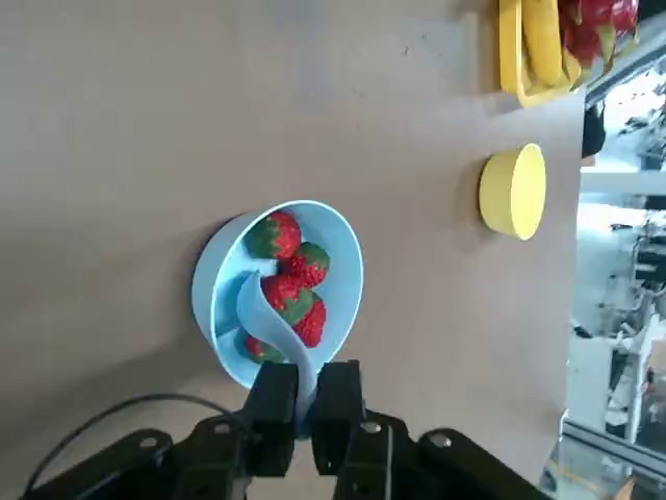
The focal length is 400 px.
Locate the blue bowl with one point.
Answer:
[221, 282]

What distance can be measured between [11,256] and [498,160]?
473 mm

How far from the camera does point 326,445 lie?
0.11 metres

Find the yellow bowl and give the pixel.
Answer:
(515, 192)

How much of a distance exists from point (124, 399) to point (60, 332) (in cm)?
5.3

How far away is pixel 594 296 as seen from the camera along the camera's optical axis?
4.68 metres

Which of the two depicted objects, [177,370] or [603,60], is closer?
[177,370]

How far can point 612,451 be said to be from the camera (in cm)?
90.6

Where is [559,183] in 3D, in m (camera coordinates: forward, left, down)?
(0.723, -0.403, -0.127)

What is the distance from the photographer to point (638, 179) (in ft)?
6.75

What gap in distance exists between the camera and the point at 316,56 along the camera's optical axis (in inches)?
11.56

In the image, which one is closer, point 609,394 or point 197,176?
point 197,176

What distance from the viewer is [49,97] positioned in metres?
0.18

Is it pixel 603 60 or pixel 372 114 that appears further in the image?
pixel 603 60

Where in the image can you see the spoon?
[269,314]

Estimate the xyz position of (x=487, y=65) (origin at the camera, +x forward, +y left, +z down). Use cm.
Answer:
(48.0, -18.2, -22.7)

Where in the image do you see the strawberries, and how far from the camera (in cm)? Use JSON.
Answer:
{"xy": [297, 282], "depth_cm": 25.1}

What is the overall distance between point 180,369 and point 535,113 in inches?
23.69

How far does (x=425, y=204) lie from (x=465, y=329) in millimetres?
200

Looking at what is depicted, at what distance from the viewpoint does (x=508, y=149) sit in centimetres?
54.9

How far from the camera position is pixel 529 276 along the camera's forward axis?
0.68m
